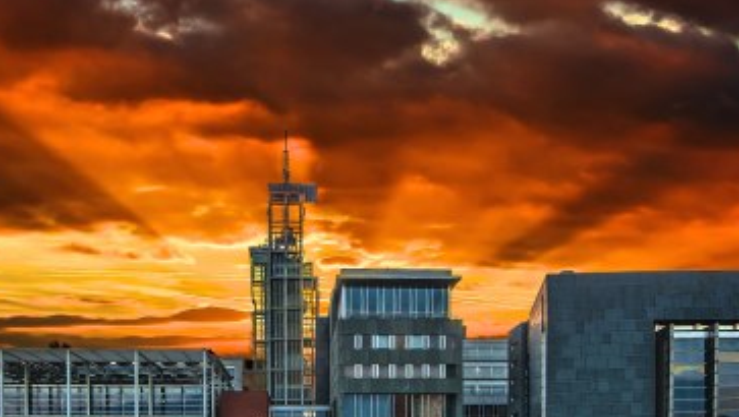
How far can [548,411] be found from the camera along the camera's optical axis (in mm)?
65515

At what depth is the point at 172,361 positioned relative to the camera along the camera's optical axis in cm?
7074

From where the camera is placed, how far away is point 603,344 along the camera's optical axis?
6657 cm

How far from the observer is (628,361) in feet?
217

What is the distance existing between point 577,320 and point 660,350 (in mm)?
5391

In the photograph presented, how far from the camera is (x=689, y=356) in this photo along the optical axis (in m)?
66.3

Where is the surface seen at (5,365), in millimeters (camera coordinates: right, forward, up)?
(-25008, 73405, -10760)

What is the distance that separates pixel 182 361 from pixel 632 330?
28.9 m

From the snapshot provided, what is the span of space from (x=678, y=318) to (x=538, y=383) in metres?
9.84

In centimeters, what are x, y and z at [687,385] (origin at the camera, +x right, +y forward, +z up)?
(1927, 6579, -1079)

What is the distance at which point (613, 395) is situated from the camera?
65.5 m

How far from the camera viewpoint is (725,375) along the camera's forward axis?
66.3 m

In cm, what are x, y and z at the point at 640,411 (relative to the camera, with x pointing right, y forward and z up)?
(1638, 6540, -1235)

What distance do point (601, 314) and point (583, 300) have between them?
141 cm

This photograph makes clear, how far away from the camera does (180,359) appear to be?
7045 centimetres

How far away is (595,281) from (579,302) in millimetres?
1674

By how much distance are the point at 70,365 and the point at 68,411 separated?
3.24 meters

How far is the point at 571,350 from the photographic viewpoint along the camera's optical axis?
2613 inches
